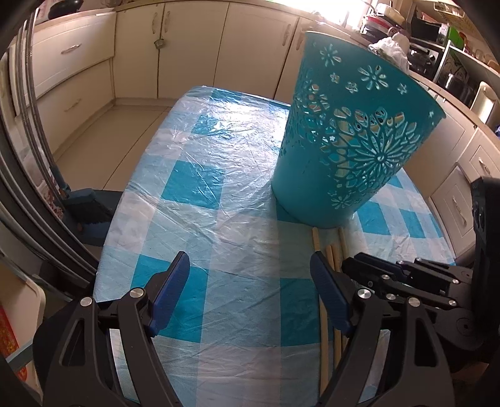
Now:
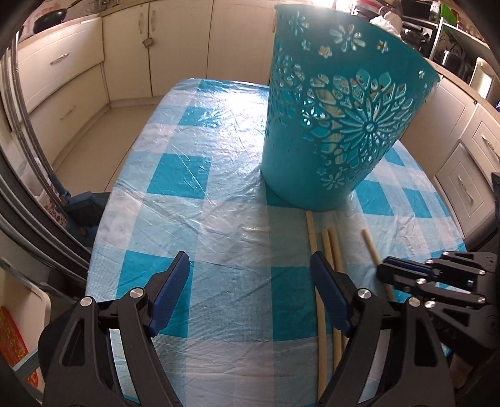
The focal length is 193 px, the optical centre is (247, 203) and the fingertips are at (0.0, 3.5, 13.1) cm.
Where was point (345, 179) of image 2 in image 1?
[352, 201]
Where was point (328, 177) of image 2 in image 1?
[337, 199]
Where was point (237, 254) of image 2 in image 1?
[250, 264]
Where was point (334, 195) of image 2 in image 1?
[340, 214]
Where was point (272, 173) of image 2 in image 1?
[284, 190]
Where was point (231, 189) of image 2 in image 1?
[244, 202]
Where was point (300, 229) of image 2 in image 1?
[307, 244]
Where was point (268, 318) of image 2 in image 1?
[276, 325]
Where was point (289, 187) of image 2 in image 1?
[299, 204]
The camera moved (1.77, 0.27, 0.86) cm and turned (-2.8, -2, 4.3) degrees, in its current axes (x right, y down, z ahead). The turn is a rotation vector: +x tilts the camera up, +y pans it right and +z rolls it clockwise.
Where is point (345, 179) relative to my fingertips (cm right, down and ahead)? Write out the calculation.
Match in image 1: (352, 201)
Lens distortion: too large to triangulate
Depth ~ 13.7 cm
Right of the camera ~ 7.6 cm
Down from the camera ~ -1.9 cm
Offset = (right, down, depth) - fingertips = (7.6, -1.9, 13.7) - (0.0, 3.5, 13.1) = (7.6, -5.4, 0.6) cm
Is that point where the fingertips would close? no
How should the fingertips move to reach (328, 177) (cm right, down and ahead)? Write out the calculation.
Match in image 1: (337, 199)
Lens distortion: too large to triangulate
Depth ~ 13.8 cm
Right of the camera ~ 6.2 cm
Down from the camera ~ -2.0 cm
Offset = (right, down, depth) - fingertips = (6.2, -2.0, 13.8) - (0.0, 3.5, 13.1) = (6.2, -5.5, 0.7) cm
Is that point where the fingertips would close? no
